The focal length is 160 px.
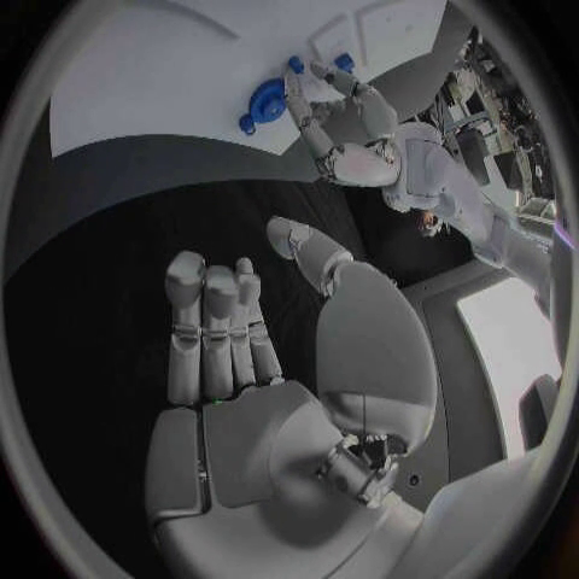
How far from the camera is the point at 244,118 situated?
0.174 m

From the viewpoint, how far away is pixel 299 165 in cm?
49.0

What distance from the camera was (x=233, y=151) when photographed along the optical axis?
0.240 meters

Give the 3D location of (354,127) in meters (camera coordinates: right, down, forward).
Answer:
(0.206, -0.388, 0.367)

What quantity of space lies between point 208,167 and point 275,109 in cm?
14.1

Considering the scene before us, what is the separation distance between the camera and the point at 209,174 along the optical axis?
256 millimetres

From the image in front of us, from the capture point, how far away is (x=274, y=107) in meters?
0.169

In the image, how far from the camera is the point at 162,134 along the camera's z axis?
0.120 m

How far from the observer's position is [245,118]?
174mm

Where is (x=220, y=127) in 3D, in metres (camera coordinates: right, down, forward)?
(-0.090, -0.178, 0.170)

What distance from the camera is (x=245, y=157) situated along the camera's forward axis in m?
0.281

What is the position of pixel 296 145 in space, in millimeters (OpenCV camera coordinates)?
(27, -286, 344)

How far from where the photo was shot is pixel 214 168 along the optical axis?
0.819ft
